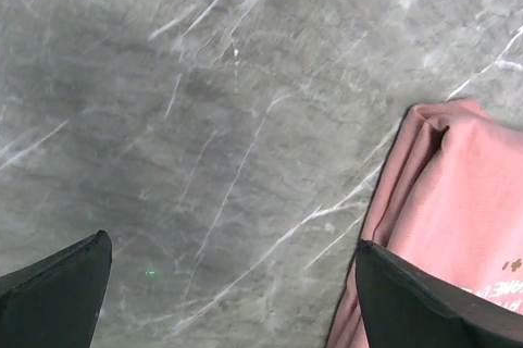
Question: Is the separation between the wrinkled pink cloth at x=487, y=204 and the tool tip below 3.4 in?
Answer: Nope.

